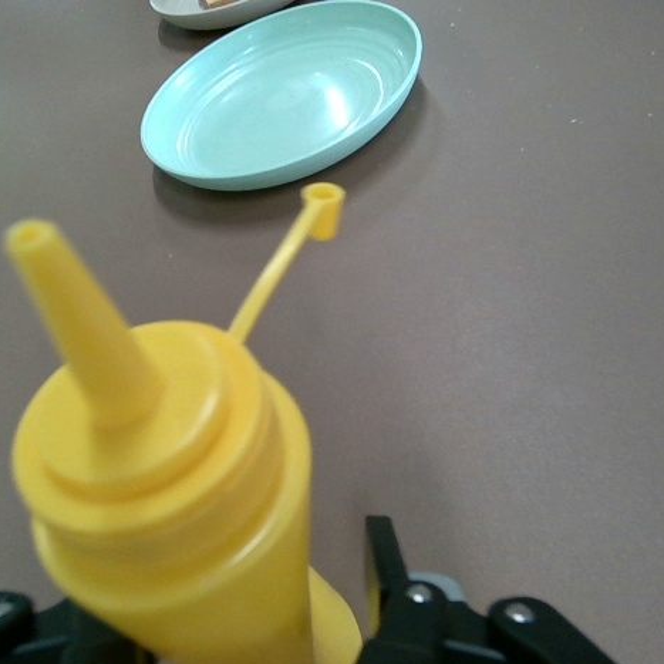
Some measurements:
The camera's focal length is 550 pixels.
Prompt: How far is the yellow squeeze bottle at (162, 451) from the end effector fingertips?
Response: 10.3 cm

